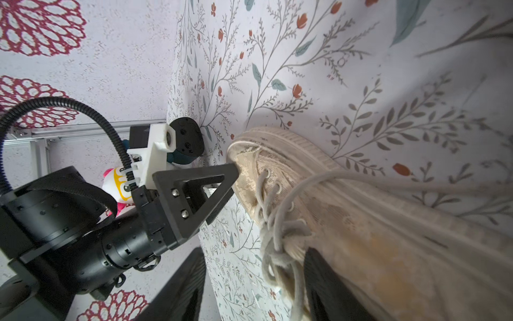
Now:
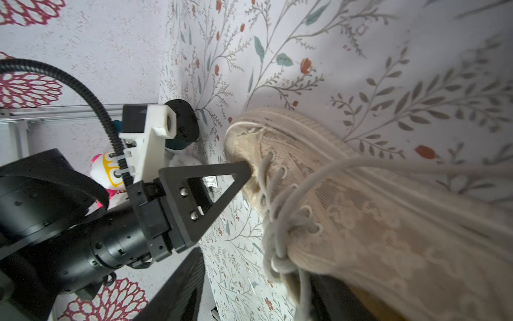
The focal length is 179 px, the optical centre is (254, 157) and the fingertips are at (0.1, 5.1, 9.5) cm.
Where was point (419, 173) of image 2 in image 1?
[398, 188]
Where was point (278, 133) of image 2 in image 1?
[272, 152]
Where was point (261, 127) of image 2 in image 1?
[257, 147]
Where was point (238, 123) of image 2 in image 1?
[238, 142]
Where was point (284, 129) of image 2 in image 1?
[277, 148]
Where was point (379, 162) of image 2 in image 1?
[361, 177]
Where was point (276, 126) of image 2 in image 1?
[271, 145]
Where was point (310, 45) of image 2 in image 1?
[300, 73]
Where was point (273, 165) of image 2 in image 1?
[269, 182]
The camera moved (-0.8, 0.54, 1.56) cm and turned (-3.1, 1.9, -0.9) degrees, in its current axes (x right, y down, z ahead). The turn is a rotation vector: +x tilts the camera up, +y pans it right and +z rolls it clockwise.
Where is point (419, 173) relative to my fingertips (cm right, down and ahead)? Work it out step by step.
Match in image 1: (398, 188)
Lens distortion: small
Without the rotation = (398, 188) rotated by (3.1, -1.9, 0.9) degrees = (387, 180)
Shift in x = 387 - 419 = -32 px
Pixels from centre = 387 - 254 = 133 px
Depth = (focal length × move right - pixels from centre × move ahead) / shift = (179 × (-0.8) - 133 × 1.56) / (-32) = (-143.2 - 207.48) / (-32) = -350.68 / (-32) = 11.0 cm
Right of the camera = (x - centre x) × depth / focal length = (419 - 254) × 11.0 / 179 = 10.1 cm
Down from the camera = (y - centre y) × depth / focal length = (173 - 157) × 11.0 / 179 = 1.0 cm
Offset = (right, down, depth) - fingertips = (10.1, 1.0, 11.0) - (0.1, 5.1, 9.5) = (10.0, -4.1, 1.5) cm
Would the fingertips close on that exact spot? no
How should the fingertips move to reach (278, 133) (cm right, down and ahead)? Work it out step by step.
Match in image 1: (272, 152)
Lens distortion: small
Without the rotation = (272, 152) rotated by (3.1, -1.9, 0.9) degrees = (266, 143)
Shift in x = 266 - 278 = -12 px
Pixels from centre = 266 - 254 = 12 px
Depth = (focal length × move right - pixels from centre × move ahead) / shift = (179 × (-0.8) - 12 × 1.56) / (-12) = (-143.2 - 18.72) / (-12) = -161.92 / (-12) = 13.5 cm
Right of the camera = (x - centre x) × depth / focal length = (278 - 254) × 13.5 / 179 = 1.8 cm
Down from the camera = (y - centre y) × depth / focal length = (133 - 157) × 13.5 / 179 = -1.8 cm
Offset = (right, down, depth) - fingertips = (1.8, -1.8, 13.5) - (0.1, 5.1, 9.5) = (1.7, -6.9, 4.0) cm
Would the fingertips close on that exact spot? no
